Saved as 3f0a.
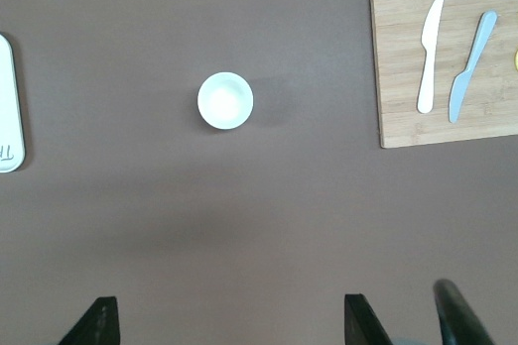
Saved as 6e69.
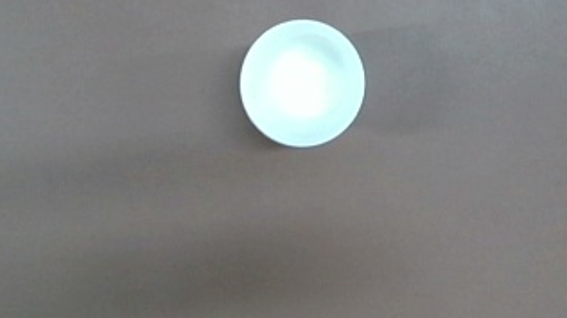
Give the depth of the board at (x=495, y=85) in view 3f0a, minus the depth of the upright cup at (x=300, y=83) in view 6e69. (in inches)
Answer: 5.5
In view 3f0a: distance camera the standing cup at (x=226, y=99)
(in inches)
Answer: 21.8
